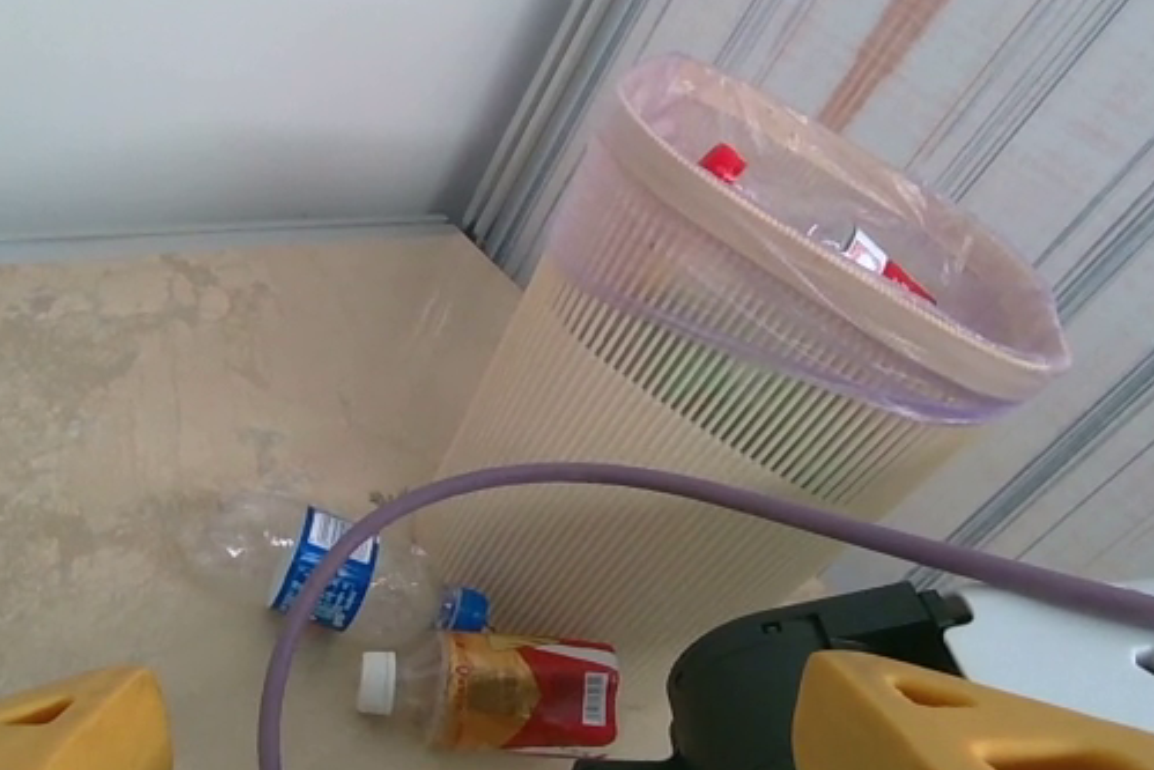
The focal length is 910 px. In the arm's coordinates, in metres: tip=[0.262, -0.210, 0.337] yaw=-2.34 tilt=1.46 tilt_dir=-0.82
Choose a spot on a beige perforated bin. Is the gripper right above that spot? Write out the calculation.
Beige perforated bin: at (694, 329)
Where the gripper would land: below the image
Gap right in the image ≈ 0.139 m
Gap up in the image ≈ 0.283 m
Image right, in the arm's axes = (cos(yaw), sin(yaw)) = (cos(-2.34), sin(-2.34)) = (-0.696, -0.718)
Image up, in the arm's axes = (-sin(yaw), cos(yaw)) = (0.718, -0.696)
Move = gap right × image right + gap up × image up = 0.139 × (-0.696, -0.718) + 0.283 × (0.718, -0.696) = (0.106, -0.297) m
Goal = tip + move = (0.262, -0.210) + (0.106, -0.297) = (0.368, -0.507) m
Length of the move = √(0.106² + (-0.297)²) = 0.315 m
Lined up (within 0.02 m)? 0.315 ≥ 0.02, so no
